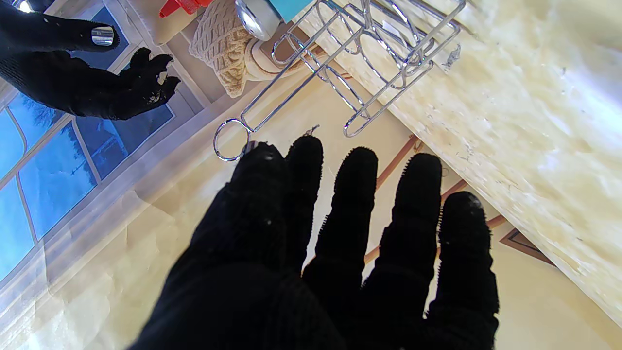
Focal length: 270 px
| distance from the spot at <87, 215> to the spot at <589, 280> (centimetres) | 82 |
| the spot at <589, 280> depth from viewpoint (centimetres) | 28 |
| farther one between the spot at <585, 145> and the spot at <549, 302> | spot at <549, 302> |
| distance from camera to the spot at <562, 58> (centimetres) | 12 |
